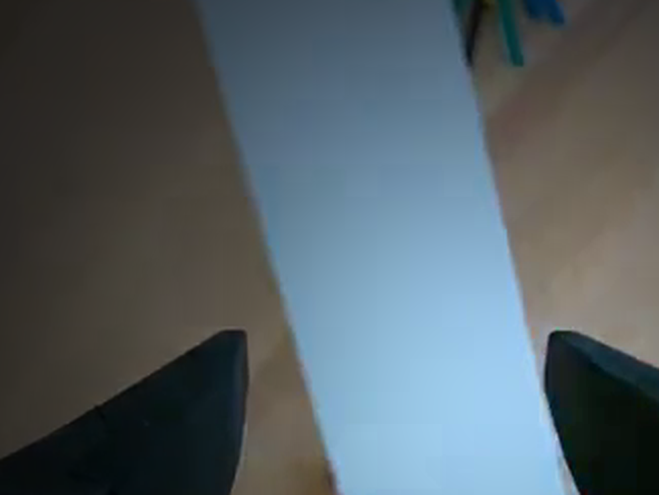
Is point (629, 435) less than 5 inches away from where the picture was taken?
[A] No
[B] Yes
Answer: B
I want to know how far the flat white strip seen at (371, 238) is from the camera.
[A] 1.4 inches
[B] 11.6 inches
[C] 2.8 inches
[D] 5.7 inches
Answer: D
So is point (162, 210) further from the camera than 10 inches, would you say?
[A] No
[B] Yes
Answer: A
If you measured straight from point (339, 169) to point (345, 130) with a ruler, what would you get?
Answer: 0.3 inches
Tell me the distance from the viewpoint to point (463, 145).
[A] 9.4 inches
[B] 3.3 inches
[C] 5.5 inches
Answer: C
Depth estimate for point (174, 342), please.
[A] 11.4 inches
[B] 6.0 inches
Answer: B
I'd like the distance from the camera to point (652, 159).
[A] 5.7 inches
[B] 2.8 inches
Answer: A
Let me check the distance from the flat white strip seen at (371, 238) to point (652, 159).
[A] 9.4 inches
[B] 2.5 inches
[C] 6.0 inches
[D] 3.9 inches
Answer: B
